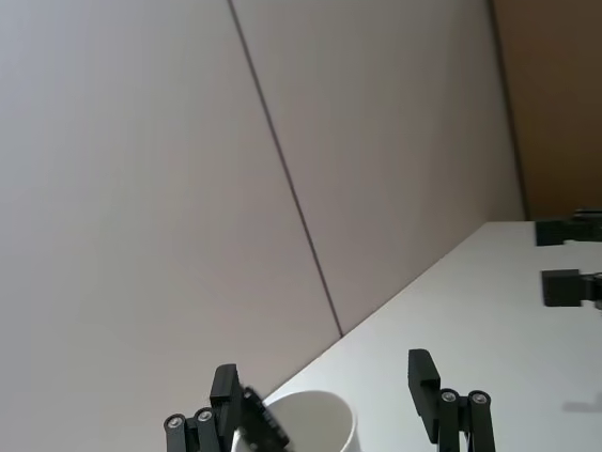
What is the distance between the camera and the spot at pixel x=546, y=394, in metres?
Looks like 0.378 metres.
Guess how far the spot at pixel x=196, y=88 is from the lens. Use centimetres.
Roughly 45.8 centimetres from the viewpoint.
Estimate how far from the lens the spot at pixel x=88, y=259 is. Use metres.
That's 0.390 metres.
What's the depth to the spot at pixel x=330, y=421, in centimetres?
Maybe 31.0 centimetres.
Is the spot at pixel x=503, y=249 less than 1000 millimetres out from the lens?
Yes
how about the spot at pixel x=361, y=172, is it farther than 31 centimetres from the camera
Yes
